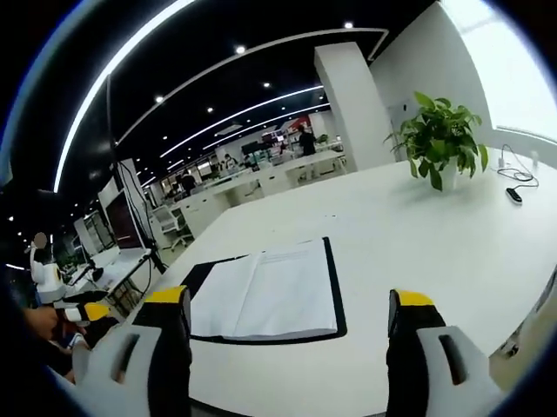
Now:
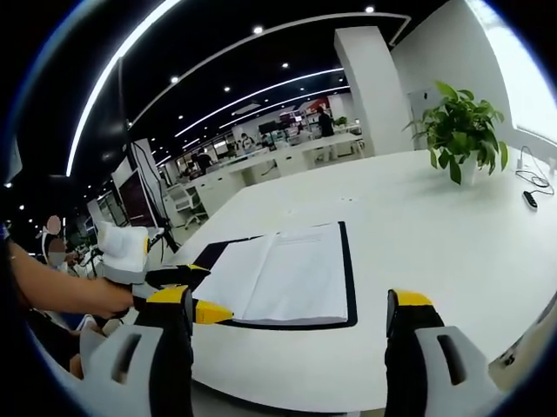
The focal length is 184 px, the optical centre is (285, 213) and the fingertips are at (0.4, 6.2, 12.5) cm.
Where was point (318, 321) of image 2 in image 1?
[308, 333]
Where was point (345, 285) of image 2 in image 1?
[332, 298]
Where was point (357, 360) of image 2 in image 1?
[350, 368]
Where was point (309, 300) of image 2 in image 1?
[298, 314]
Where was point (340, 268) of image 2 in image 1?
[327, 281]
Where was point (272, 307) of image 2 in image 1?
[262, 322]
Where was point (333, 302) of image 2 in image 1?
[322, 314]
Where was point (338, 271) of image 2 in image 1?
[324, 285]
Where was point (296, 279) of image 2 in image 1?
[283, 295]
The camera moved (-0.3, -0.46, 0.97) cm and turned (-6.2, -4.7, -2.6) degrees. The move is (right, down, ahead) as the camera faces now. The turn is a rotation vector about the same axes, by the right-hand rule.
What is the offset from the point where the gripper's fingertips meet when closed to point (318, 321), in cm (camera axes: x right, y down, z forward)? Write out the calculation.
Match in image 1: (308, 333)
Lens distortion: too large to triangulate
Estimated depth: about 25.2 cm
Right of the camera: about 5.2 cm
Down from the camera: about 17.1 cm
From the fingertips = (right, down, depth) - fingertips = (5.2, 17.1, 25.2) - (0.4, 6.2, 12.5) = (4.8, 10.9, 12.7) cm
Is that point where the fingertips would close? no
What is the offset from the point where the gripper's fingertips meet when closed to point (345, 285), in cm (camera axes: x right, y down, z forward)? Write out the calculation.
Match in image 1: (332, 298)
Lens distortion: small
Without the rotation = (332, 298) rotated by (6.2, 4.7, 2.6) degrees = (343, 279)
Shift in y = 279 - 285 = -6 px, too small to triangulate
Estimated depth: about 29.6 cm
Right of the camera: about 10.5 cm
Down from the camera: about 12.8 cm
From the fingertips = (right, down, depth) - fingertips = (10.5, 12.8, 29.6) - (0.4, 6.2, 12.5) = (10.1, 6.6, 17.1) cm
Is that point where the fingertips would close? no
